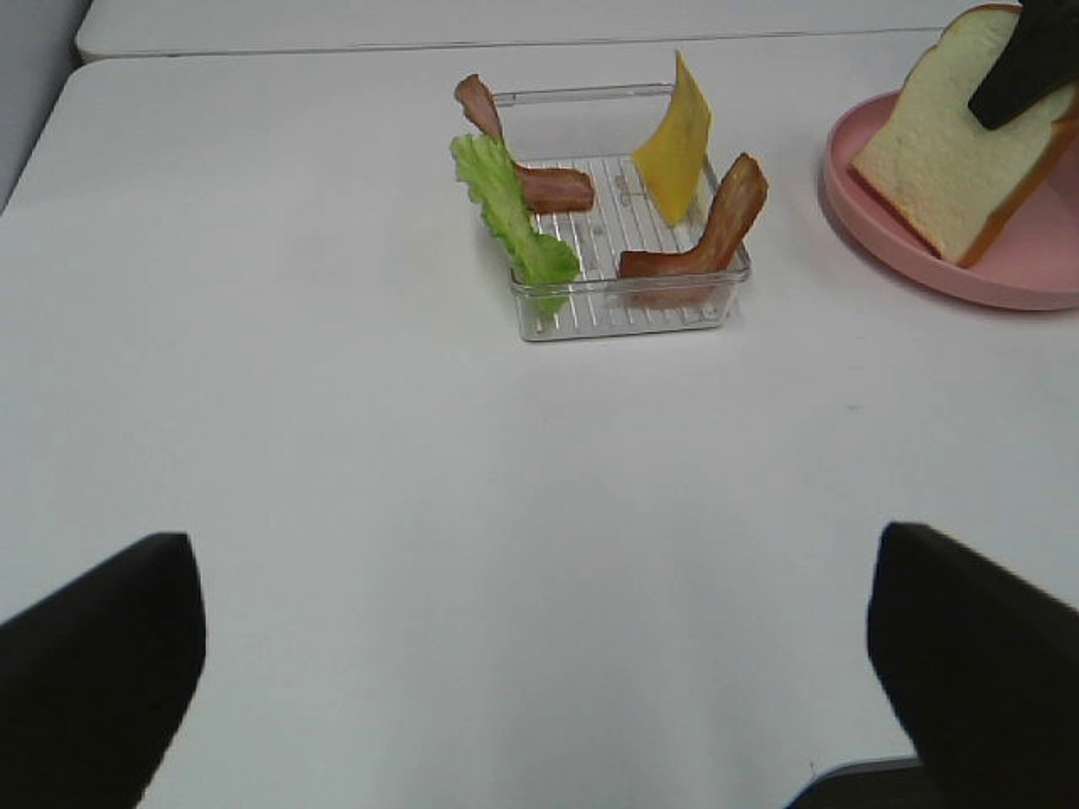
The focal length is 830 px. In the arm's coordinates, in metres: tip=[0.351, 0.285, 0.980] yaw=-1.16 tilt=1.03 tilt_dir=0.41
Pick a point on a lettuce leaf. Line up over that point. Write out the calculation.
Lettuce leaf: at (545, 260)
Spot straight below the gripper: below the image
Offset right in the image ≈ 0.012 m
Offset up in the image ≈ 0.307 m
Image right, in the arm's axes = (cos(yaw), sin(yaw)) = (cos(-1.16), sin(-1.16)) = (0.399, -0.917)
Image up, in the arm's axes = (-sin(yaw), cos(yaw)) = (0.917, 0.399)
Move = offset right * image right + offset up * image up = 0.012 * (0.399, -0.917) + 0.307 * (0.917, 0.399) = (0.286, 0.111) m
Goal = tip + move = (0.351, 0.285) + (0.286, 0.111) = (0.637, 0.396) m
Distance to move = sqrt(0.286^2 + 0.111^2) = 0.307 m
Lined up to begin with (within 0.02 m)? 0.307 >= 0.02, so no
